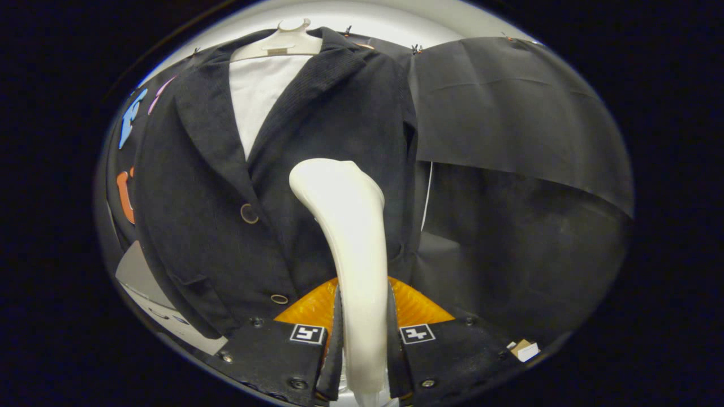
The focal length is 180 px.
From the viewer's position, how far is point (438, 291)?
76.8cm

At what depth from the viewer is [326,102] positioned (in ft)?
0.540

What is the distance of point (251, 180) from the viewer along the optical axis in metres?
0.154

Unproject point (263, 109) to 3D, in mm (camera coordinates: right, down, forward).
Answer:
(-109, -116, 141)

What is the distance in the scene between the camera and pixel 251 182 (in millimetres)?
153

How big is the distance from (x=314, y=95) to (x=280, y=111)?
39mm

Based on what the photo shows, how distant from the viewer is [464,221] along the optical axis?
66.0cm

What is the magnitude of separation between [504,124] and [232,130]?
2.075 feet

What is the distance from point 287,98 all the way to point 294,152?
0.067m

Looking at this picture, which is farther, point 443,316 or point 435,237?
point 435,237

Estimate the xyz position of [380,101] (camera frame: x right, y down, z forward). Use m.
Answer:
(0.016, -0.147, 0.188)

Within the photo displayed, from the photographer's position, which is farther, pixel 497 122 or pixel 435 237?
pixel 435 237

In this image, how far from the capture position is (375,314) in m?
0.095

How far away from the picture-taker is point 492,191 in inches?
20.58

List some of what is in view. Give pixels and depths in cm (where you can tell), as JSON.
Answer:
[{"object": "black jacket", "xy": [226, 186], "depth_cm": 14.1}, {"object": "white panel", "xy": [263, 90], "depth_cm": 13.4}, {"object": "pale hanger", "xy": [285, 40]}, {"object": "pale wall", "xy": [384, 20]}, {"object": "garment steamer", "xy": [353, 249]}]

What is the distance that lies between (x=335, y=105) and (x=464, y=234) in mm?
704

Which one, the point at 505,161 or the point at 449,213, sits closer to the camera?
the point at 505,161

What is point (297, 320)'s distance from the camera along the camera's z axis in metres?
0.073
